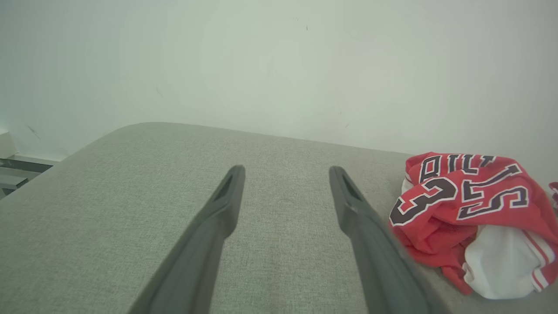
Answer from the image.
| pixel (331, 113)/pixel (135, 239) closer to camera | Pixel (135, 239). |
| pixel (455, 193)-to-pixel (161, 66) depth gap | 14.3 inches. |
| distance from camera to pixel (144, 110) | 25.0 inches. |
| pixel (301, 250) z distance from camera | 8.9 inches. |
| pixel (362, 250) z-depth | 2.8 inches. |
